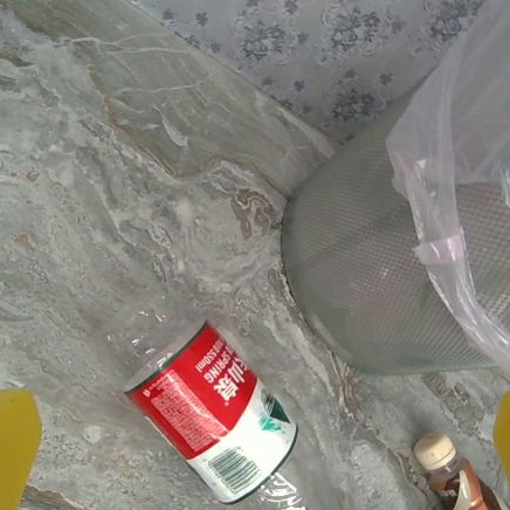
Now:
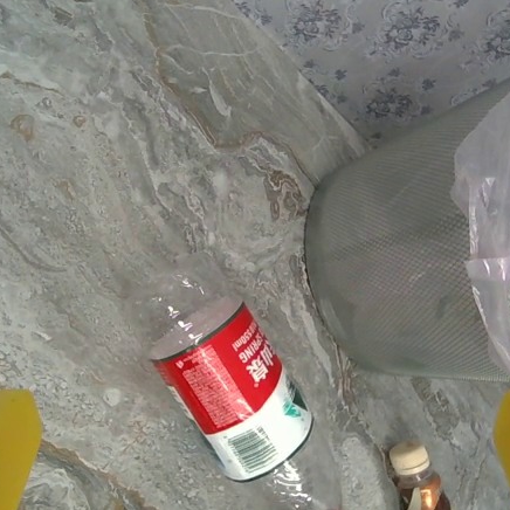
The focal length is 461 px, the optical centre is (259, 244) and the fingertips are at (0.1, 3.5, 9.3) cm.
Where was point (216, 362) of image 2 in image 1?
[182, 385]
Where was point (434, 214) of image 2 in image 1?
[391, 206]
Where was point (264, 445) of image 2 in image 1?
[245, 463]
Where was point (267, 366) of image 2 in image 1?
[236, 383]
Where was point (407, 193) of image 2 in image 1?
[363, 189]
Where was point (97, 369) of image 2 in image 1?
[74, 408]
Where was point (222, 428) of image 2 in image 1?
[200, 451]
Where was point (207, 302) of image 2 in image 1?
[165, 328]
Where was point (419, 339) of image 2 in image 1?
[411, 334]
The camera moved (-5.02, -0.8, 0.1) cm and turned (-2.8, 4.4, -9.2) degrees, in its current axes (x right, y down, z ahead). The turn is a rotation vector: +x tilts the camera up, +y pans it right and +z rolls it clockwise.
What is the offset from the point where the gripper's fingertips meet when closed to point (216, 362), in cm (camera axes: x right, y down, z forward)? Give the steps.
Same point in image 1: (182, 385)
Lens distortion: small
With the camera's turn undone = (182, 385) rotated by (2.8, -4.4, 9.2) degrees = (126, 346)
Parallax in x = 126 - 216 = -90 px
Pixels from centre = 126 - 259 = -133 px
Depth = (focal length * move right - pixels from centre * move ahead) / parallax = (461 * (-5.02) - (-133) * 0.1) / (-90) = (-2314.22 - (-13.3)) / (-90) = -2300.92 / (-90) = 25.6 cm
Right of the camera = (x - centre x) * depth / focal length = (216 - 259) * 25.6 / 461 = -2.4 cm
Down from the camera = (y - centre y) * depth / focal length = (362 - 244) * 25.6 / 461 = 6.6 cm
From the fingertips = (right, down, depth) - fingertips = (-2.4, 6.6, 25.6) - (0.1, 3.5, 9.3) = (-2.5, 3.1, 16.3) cm
Between the fingers? no
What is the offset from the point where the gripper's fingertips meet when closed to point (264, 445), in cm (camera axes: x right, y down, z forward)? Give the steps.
Same point in image 1: (245, 463)
Lens distortion: small
With the camera's turn undone = (245, 463) rotated by (2.8, -4.4, 9.2) degrees = (178, 430)
Parallax in x = 178 - 264 = -86 px
Pixels from centre = 178 - 259 = -81 px
Depth = (focal length * move right - pixels from centre * move ahead) / parallax = (461 * (-5.02) - (-81) * 0.1) / (-86) = (-2314.22 - (-8.1)) / (-86) = -2306.12 / (-86) = 26.8 cm
Right of the camera = (x - centre x) * depth / focal length = (264 - 259) * 26.8 / 461 = 0.3 cm
Down from the camera = (y - centre y) * depth / focal length = (445 - 244) * 26.8 / 461 = 11.7 cm
From the fingertips = (right, down, depth) - fingertips = (0.3, 11.7, 26.8) - (0.1, 3.5, 9.3) = (0.2, 8.2, 17.5) cm
Between the fingers? no
